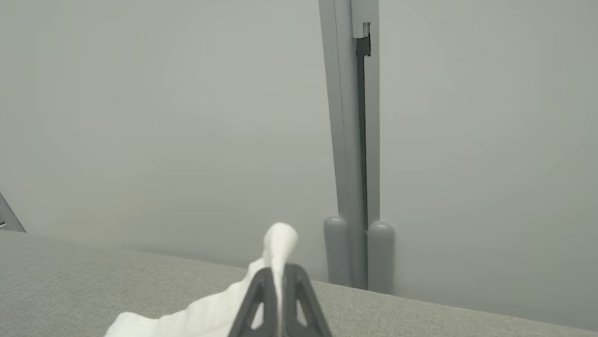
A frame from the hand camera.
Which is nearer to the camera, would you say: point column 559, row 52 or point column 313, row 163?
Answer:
Point column 559, row 52
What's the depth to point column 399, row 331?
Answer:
~238 mm
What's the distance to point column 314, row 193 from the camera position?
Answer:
~599 mm
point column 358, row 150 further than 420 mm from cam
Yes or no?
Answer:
Yes
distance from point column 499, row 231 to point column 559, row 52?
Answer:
~212 mm
